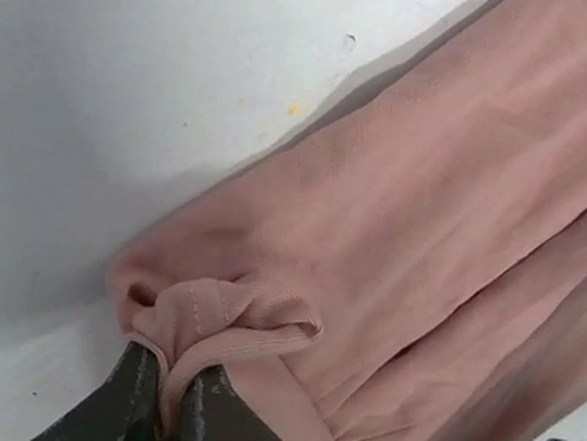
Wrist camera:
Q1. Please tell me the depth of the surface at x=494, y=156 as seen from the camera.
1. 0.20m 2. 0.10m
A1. 1

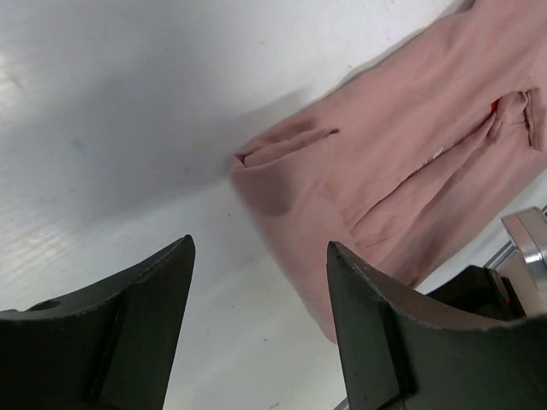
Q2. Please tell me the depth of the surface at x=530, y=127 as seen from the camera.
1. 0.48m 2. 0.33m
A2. 2

